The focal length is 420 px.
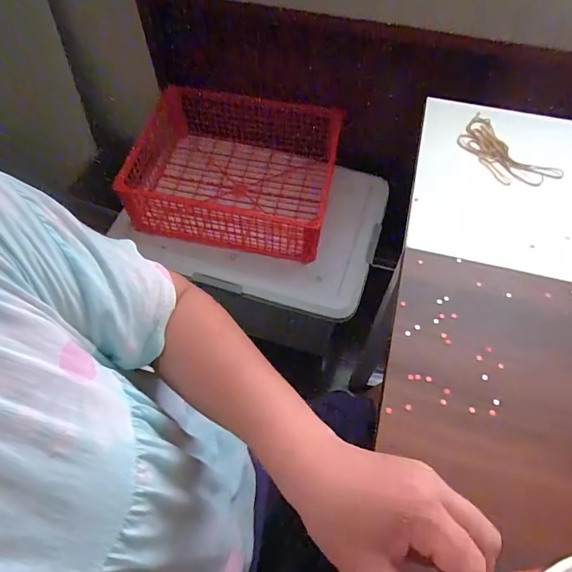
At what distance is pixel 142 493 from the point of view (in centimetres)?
26.3

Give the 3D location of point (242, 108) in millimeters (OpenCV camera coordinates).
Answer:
(-109, -444, 1052)

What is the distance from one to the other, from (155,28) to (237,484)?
0.836 metres

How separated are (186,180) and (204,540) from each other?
0.875 metres

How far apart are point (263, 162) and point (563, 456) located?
35.07 inches

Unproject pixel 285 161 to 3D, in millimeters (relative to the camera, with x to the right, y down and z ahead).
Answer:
(-1, -320, 1078)

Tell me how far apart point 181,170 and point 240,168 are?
0.148 metres

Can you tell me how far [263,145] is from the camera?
3.666 feet

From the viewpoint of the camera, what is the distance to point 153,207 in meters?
0.936

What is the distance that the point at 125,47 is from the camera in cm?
93.6

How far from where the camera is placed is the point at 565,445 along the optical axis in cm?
37.7

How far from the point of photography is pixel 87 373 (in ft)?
0.841

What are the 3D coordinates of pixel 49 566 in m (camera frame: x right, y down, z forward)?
(-0.125, 0.148, 0.221)

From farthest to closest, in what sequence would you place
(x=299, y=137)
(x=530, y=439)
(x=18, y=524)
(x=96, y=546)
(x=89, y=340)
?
(x=299, y=137) > (x=530, y=439) > (x=89, y=340) > (x=96, y=546) > (x=18, y=524)

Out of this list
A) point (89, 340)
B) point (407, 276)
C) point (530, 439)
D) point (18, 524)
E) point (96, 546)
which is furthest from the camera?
point (407, 276)

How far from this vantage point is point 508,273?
0.466 metres

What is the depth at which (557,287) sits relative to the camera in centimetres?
45.7

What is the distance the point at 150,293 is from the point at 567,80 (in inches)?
34.47

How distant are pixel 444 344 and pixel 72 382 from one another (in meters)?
0.335

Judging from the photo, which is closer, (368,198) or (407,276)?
(407,276)

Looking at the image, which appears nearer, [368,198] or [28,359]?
[28,359]

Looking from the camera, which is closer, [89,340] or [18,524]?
[18,524]

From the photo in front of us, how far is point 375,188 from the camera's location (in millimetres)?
1109
